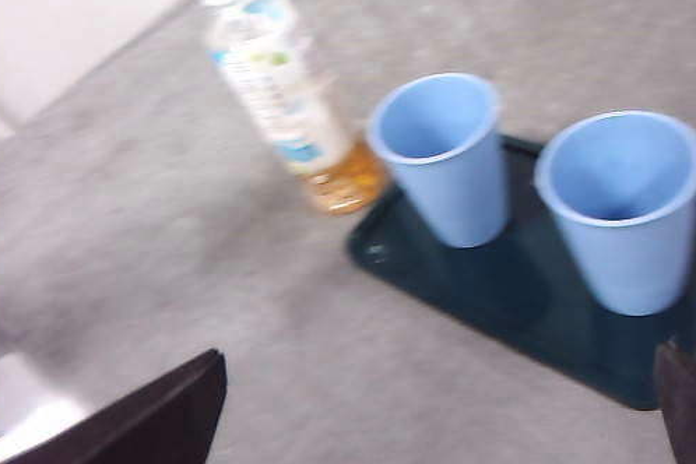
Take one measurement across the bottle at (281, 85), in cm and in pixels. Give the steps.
Physical size ≈ 6.1 cm
Edges: (246, 107), (319, 63)
Size in pixels = √((319 - 246)² + (107 - 63)²) = 85 px
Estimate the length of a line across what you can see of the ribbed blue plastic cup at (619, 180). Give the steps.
Physical size ≈ 11.7 cm
Edges: (597, 299), (633, 111)
Size in pixels = √((633 - 597)² + (299 - 111)²) = 191 px
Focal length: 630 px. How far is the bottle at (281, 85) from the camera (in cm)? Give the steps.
Depth = focal length · physical size / size in pixels = 630 · 6.1 / 85 = 45.2 cm
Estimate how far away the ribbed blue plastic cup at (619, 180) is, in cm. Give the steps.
Depth = focal length · physical size / size in pixels = 630 · 11.7 / 191 = 38.6 cm
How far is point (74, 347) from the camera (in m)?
0.519
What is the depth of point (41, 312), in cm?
55.9
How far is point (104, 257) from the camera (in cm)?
58.2
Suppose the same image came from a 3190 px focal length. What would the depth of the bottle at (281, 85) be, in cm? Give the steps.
Depth = focal length · physical size / size in pixels = 3190 · 6.1 / 85 = 228.9 cm
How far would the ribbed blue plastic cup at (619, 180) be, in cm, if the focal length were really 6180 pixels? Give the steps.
Depth = focal length · physical size / size in pixels = 6180 · 11.7 / 191 = 378.6 cm
